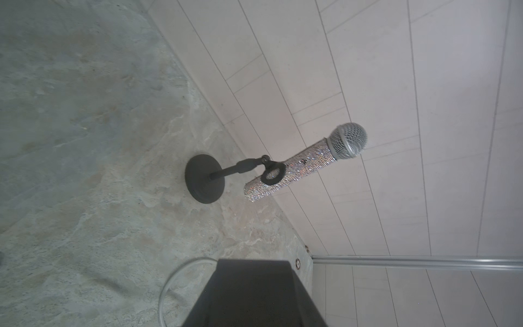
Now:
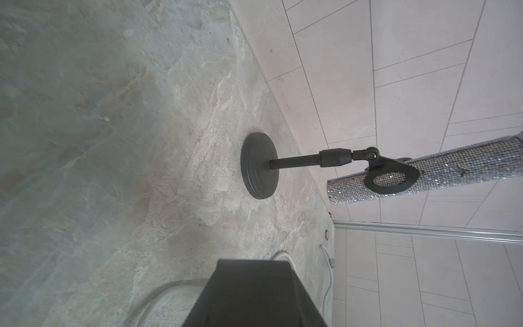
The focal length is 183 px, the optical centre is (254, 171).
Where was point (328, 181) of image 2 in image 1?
[246, 184]
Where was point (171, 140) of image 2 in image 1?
[125, 146]
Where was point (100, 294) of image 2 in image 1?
[57, 219]
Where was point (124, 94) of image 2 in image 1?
[99, 118]
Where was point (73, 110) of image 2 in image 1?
[68, 122]
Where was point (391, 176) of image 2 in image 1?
[274, 172]
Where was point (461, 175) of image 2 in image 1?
[304, 164]
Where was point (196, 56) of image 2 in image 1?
[154, 104]
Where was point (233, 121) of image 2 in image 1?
[180, 144]
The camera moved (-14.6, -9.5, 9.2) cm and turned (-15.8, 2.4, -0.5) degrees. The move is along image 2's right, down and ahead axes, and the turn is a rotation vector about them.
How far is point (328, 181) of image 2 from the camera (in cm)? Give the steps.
Match in image 1: (246, 184)
Lens distortion: small
With the camera's turn undone = (246, 184) rotated by (15.8, -2.4, 0.5) degrees = (238, 133)
Parallax in x = 238 − 328 = -90 px
Pixels from centre = 238 − 254 = -16 px
Depth = (focal length × move right − pixels from centre × move ahead) ÷ parallax = (183 × (-14.6) − (-16) × 9.2) ÷ (-90) = (-2671.8 − (-147.2)) ÷ (-90) = -2524.6 ÷ (-90) = 28.1 cm
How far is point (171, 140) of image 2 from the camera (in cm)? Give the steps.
Match in image 1: (125, 146)
Lens distortion: small
With the camera's turn undone = (125, 146) rotated by (15.8, -2.4, 0.5) degrees = (102, 88)
Parallax in x = 102 − 171 = -69 px
Pixels from centre = 102 − 254 = -152 px
Depth = (focal length × move right − pixels from centre × move ahead) ÷ parallax = (183 × (-14.6) − (-152) × 9.2) ÷ (-69) = (-2671.8 − (-1398.4)) ÷ (-69) = -1273.4 ÷ (-69) = 18.5 cm
